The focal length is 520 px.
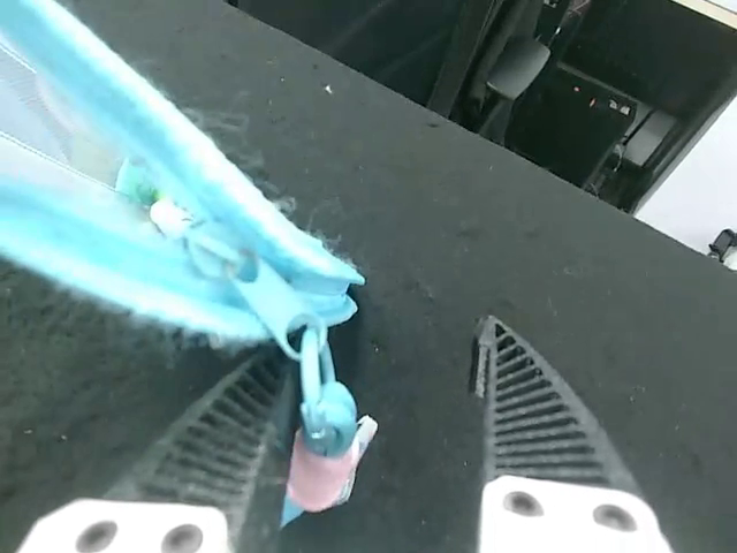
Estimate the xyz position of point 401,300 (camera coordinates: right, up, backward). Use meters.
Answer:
(0.013, -0.013, -0.282)

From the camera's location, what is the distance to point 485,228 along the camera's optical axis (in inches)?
13.53

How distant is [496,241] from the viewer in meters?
0.34

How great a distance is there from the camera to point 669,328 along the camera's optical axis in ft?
1.07

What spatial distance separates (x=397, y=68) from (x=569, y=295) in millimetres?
465

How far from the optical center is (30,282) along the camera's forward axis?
0.750ft

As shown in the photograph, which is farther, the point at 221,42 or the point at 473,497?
the point at 221,42

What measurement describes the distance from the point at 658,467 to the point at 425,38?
553mm

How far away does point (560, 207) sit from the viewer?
382mm

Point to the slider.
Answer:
(271,304)

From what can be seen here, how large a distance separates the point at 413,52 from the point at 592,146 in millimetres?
643

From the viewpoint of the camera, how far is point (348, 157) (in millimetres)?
355

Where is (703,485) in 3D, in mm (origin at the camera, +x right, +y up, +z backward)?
(160, -102, -255)

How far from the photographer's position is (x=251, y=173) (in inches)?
12.47

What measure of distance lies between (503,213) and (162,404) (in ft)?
0.82

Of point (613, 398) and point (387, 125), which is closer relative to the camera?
point (613, 398)

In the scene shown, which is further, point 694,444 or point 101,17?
point 101,17

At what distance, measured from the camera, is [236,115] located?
0.35 meters
